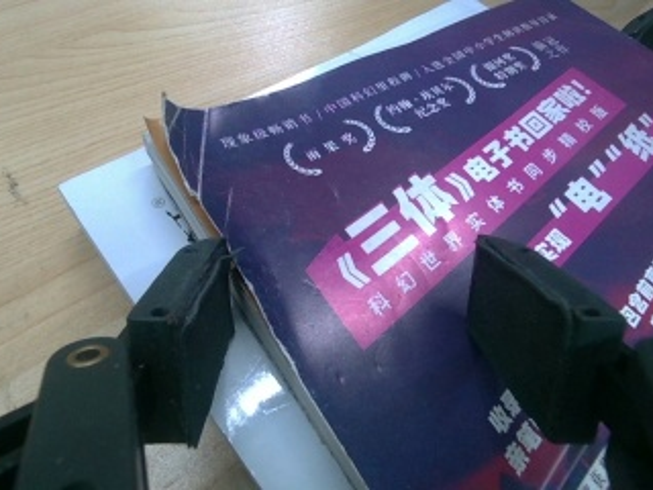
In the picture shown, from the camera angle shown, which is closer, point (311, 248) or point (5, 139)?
point (311, 248)

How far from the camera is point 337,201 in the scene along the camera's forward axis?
0.340ft

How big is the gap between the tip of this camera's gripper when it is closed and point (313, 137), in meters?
0.037

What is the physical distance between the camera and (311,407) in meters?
0.080

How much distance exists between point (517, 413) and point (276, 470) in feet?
0.148

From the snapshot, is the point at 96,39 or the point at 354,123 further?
the point at 96,39

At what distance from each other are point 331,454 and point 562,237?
0.072 metres

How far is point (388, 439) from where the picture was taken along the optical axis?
77mm

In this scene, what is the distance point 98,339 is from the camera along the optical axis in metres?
0.066

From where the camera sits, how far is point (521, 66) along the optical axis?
0.160 meters

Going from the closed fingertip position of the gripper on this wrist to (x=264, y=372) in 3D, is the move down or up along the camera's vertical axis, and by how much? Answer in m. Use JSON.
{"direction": "down", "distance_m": 0.018}

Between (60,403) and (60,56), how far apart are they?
0.575 ft

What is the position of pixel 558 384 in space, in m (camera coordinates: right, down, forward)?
(0.034, 0.021, 0.067)

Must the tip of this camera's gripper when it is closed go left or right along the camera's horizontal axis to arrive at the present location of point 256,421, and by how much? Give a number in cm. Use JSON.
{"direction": "left", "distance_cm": 1.7}

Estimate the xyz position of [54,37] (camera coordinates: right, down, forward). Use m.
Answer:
(-0.117, -0.089, 0.183)

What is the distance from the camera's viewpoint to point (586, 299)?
6.8cm

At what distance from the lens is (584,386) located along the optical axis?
6.6cm

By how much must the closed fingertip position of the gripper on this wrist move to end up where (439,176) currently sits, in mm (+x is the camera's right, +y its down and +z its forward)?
(25, -25, 1)

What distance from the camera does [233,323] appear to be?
0.302 ft

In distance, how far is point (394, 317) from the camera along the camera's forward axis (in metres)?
0.090

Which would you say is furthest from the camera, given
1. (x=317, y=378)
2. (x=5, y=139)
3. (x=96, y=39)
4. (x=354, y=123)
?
(x=96, y=39)

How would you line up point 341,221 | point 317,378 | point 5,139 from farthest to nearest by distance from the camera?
point 5,139 → point 341,221 → point 317,378

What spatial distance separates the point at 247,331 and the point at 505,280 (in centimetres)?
5.1

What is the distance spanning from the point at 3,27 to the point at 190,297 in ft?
0.630

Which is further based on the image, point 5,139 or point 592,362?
point 5,139

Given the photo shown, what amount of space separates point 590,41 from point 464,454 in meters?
0.168

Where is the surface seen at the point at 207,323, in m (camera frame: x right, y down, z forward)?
(-0.021, 0.014, 0.076)
